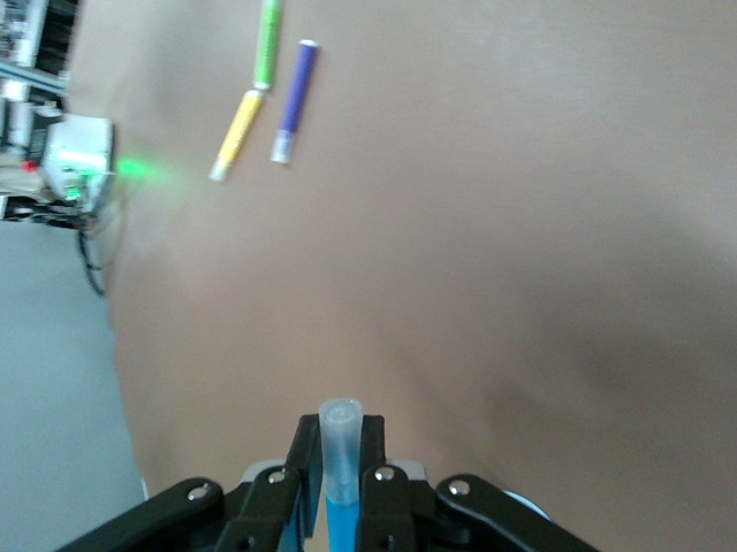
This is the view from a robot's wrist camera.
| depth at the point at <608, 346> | 0.263 m. |
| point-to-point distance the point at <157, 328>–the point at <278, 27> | 0.508 m. |
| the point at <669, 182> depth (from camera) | 0.247 m. |
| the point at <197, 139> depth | 0.691 m. |
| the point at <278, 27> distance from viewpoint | 0.548 m. |
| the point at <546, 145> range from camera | 0.299 m. |
